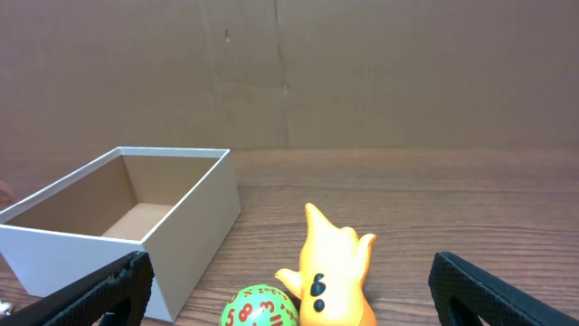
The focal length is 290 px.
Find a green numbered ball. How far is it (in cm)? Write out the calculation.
Location: (260, 306)
Endpoints: (226, 305), (292, 305)
Size in the image = 292 - 226 = 66 px
Actual size: about 5.2 cm
Depth = focal length * actual size / size in the image = 290 * 5.2 / 66 = 22.8 cm
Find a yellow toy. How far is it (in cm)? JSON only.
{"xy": [327, 283], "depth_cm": 23.6}
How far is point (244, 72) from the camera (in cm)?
58.3
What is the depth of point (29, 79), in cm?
65.3
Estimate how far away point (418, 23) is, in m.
0.503
